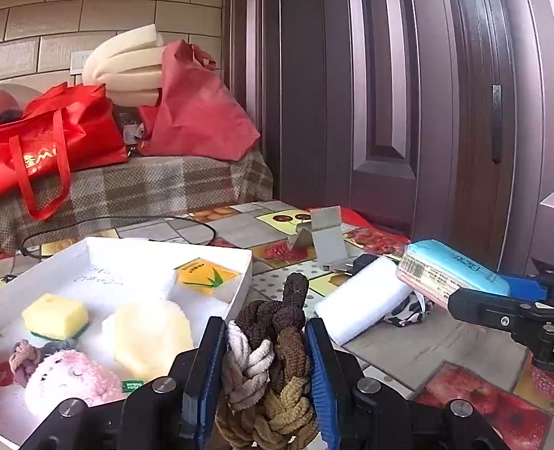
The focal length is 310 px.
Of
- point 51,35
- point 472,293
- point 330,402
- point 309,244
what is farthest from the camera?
point 51,35

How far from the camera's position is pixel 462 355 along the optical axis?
0.24m

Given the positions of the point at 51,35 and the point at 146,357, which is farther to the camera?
the point at 51,35

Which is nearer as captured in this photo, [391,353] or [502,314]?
[502,314]

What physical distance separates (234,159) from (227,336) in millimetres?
691

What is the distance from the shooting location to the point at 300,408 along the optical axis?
91 millimetres

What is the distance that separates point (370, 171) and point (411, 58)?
1.117 ft

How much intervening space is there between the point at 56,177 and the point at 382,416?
2.342 ft

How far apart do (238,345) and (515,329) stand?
5.29 inches

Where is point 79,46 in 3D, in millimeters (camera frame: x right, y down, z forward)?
(-631, -607, 754)

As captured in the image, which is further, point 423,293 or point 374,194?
point 374,194

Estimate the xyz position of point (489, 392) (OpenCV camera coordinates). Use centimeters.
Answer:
(17.7, 13.1, 18.6)

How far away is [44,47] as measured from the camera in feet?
2.23

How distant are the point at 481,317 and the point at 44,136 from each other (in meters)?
0.77

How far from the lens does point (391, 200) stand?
80.7 centimetres

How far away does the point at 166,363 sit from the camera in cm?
19.6

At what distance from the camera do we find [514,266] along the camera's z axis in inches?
21.00

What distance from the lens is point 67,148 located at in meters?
0.54

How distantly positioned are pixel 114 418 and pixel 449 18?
83.0cm

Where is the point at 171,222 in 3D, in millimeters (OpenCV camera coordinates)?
(-212, -7, 607)

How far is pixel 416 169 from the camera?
2.391 feet

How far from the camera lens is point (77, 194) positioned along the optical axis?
60.0 centimetres

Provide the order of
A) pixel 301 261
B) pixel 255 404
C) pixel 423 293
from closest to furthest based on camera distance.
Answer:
pixel 255 404 < pixel 423 293 < pixel 301 261
